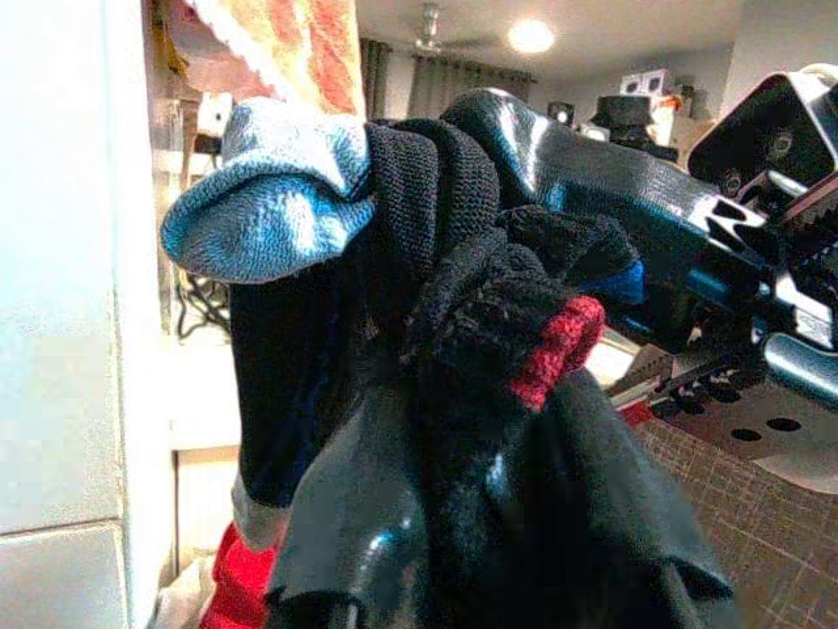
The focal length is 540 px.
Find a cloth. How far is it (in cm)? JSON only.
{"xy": [286, 202], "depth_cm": 7.6}
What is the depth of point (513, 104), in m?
0.104
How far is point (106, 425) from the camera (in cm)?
23.0
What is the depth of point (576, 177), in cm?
10.3
